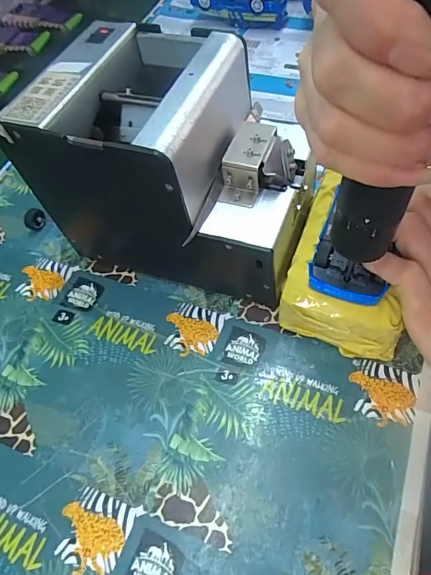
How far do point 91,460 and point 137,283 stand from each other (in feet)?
0.452

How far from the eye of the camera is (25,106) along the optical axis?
248 millimetres

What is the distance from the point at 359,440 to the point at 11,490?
8.96 inches

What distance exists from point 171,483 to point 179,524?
0.91 inches

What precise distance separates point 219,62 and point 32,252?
0.241m

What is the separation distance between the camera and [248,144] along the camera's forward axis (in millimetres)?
269

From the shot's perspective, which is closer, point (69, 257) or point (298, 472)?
point (298, 472)

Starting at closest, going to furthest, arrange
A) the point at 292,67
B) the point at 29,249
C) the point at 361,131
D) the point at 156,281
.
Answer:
1. the point at 361,131
2. the point at 156,281
3. the point at 29,249
4. the point at 292,67

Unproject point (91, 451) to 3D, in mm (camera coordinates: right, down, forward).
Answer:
(-82, 109, 283)

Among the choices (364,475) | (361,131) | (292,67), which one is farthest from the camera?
(292,67)

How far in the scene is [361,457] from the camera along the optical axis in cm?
25.6

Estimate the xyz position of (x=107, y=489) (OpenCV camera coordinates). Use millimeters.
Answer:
(-68, 127, 268)

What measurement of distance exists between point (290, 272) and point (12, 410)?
8.82 inches

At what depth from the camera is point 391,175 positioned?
0.156m

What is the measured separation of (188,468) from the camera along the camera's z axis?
0.268 meters

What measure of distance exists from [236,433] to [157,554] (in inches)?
3.12

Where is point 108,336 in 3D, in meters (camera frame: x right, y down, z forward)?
(-0.083, 0.038, 0.327)

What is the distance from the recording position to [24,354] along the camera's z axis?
12.98 inches

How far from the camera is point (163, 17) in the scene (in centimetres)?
58.8

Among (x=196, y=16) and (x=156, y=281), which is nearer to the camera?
(x=156, y=281)

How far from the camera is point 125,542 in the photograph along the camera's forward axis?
0.251 m

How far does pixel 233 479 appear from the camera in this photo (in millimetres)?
260

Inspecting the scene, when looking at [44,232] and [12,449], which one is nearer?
[12,449]
